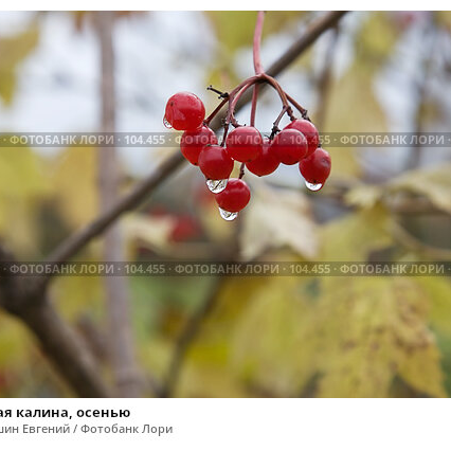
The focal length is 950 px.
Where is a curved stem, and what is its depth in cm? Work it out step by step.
Position in the image: (258, 42)
Endpoints: (256, 74), (259, 11)
Apparent size = √((259 − 256)² + (74 − 11)²) = 63 px
Actual size ≈ 1.6 cm
Distance = focal length × actual size ÷ apparent size = 950 × 1.6 ÷ 63 = 24.1 cm
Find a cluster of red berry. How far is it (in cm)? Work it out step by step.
Position in the image: (244, 151)
Endpoints: (165, 124), (328, 170)
Apparent size = √((328 − 165)² + (170 − 124)²) = 169 px
Actual size ≈ 4.2 cm
Distance = focal length × actual size ÷ apparent size = 950 × 4.2 ÷ 169 = 23.6 cm
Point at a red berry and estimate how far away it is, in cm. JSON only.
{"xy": [184, 111], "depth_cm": 23.5}
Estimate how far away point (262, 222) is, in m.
0.376
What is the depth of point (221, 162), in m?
0.235
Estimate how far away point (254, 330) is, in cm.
42.5
